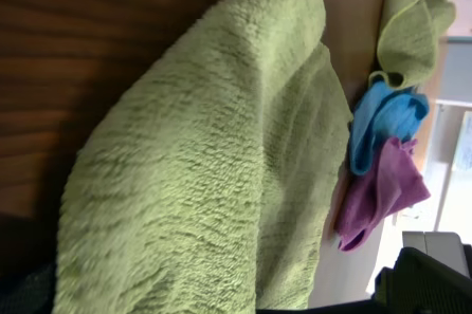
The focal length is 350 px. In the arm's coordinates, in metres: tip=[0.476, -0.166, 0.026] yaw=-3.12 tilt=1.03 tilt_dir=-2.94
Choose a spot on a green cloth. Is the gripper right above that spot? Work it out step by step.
Green cloth: pixel (203, 178)
Where the gripper would land: (128, 224)
Offset right in the picture: about 0.020 m
Offset up in the picture: about 0.014 m
Picture right, in the arm's axes = (cos(yaw), sin(yaw)) = (cos(-3.12), sin(-3.12)) = (-1.000, -0.022)
Picture up, in the arm's axes = (-sin(yaw), cos(yaw)) = (0.022, -1.000)
Move = offset right * picture right + offset up * picture up = 0.020 * (-1.000, -0.022) + 0.014 * (0.022, -1.000) = (-0.020, -0.014) m
Goal = tip + move = (0.476, -0.166) + (-0.020, -0.014) = (0.456, -0.180) m
Distance to move = sqrt((-0.020)^2 + (-0.014)^2) = 0.024 m
Lined up (within 0.02 m)? 0.024 >= 0.02, so no
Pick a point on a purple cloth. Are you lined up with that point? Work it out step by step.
Purple cloth: pixel (384, 190)
Where the gripper would land: (128, 224)
Offset right in the picture: about 0.363 m
Offset up in the picture: about -0.122 m (as if seen from straight overhead; perspective puts the point's pixel above the landing spot)
Picture right, in the arm's axes = (cos(yaw), sin(yaw)) = (cos(-3.12), sin(-3.12)) = (-1.000, -0.022)
Picture up, in the arm's axes = (-sin(yaw), cos(yaw)) = (0.022, -1.000)
Move = offset right * picture right + offset up * picture up = 0.363 * (-1.000, -0.022) + (-0.122) * (0.022, -1.000) = (-0.366, 0.114) m
Goal = tip + move = (0.476, -0.166) + (-0.366, 0.114) = (0.110, -0.052) m
Distance to move = sqrt((-0.366)^2 + 0.114^2) = 0.383 m
Lined up (within 0.02 m)? 0.383 >= 0.02, so no
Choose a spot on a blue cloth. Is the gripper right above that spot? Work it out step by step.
Blue cloth: pixel (392, 111)
Where the gripper would land: (128, 224)
Offset right in the picture: about 0.408 m
Offset up in the picture: about -0.031 m (as if seen from straight overhead; perspective puts the point's pixel above the landing spot)
Picture right, in the arm's axes = (cos(yaw), sin(yaw)) = (cos(-3.12), sin(-3.12)) = (-1.000, -0.022)
Picture up, in the arm's axes = (-sin(yaw), cos(yaw)) = (0.022, -1.000)
Move = offset right * picture right + offset up * picture up = 0.408 * (-1.000, -0.022) + (-0.031) * (0.022, -1.000) = (-0.409, 0.022) m
Goal = tip + move = (0.476, -0.166) + (-0.409, 0.022) = (0.067, -0.144) m
Distance to move = sqrt((-0.409)^2 + 0.022^2) = 0.410 m
Lined up (within 0.02 m)? 0.410 >= 0.02, so no
